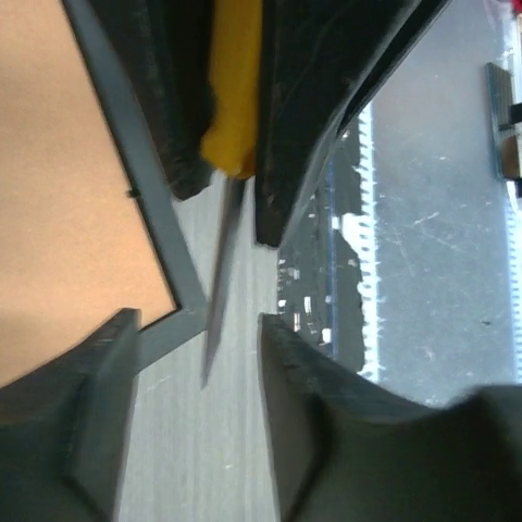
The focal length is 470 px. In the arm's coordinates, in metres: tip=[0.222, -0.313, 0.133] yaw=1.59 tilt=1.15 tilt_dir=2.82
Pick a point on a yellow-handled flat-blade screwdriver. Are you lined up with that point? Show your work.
Yellow-handled flat-blade screwdriver: at (228, 141)
Going straight down, the gripper lands at: (76, 327)
Error right in the image ≈ -0.033 m (measured in the arm's xy plane; from this camera angle, the point appears right of the landing spot)
Error up in the image ≈ 0.031 m
Image right, in the arm's axes = (cos(yaw), sin(yaw)) = (cos(1.59), sin(1.59)) = (-0.019, 1.000)
Image up, in the arm's axes = (-sin(yaw), cos(yaw)) = (-1.000, -0.019)
Move = error right · image right + error up · image up = -0.033 · (-0.019, 1.000) + 0.031 · (-1.000, -0.019) = (-0.030, -0.034) m
Goal = tip + move = (0.222, -0.313) + (-0.030, -0.034) = (0.192, -0.347) m
Length of the move = √((-0.030)² + (-0.034)²) = 0.045 m
Lined up (within 0.02 m)? 0.045 ≥ 0.02, so no
